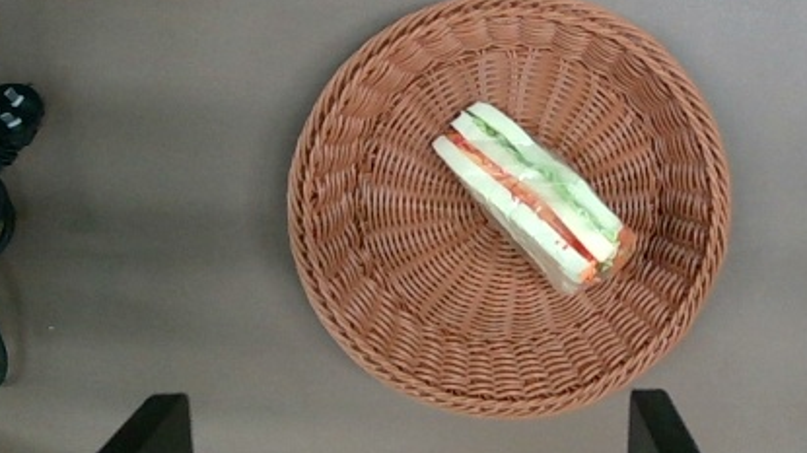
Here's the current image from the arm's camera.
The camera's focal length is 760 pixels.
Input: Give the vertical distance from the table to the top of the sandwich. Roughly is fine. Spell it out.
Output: thirteen centimetres
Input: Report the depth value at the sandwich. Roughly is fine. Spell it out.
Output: forty-six centimetres
